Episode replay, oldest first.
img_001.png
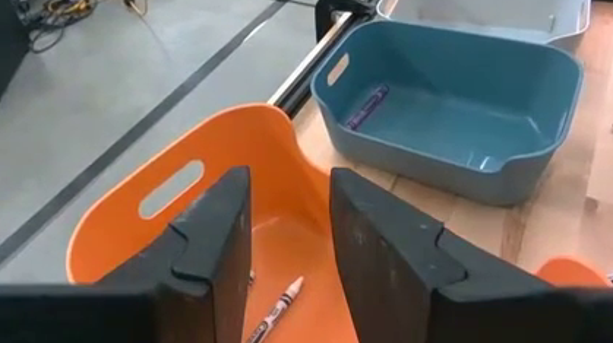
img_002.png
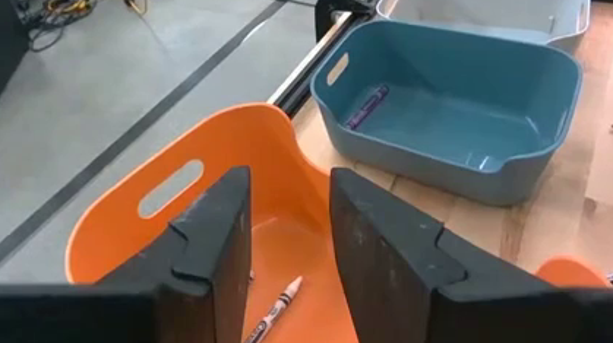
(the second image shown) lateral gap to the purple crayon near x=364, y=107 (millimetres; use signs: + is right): +112
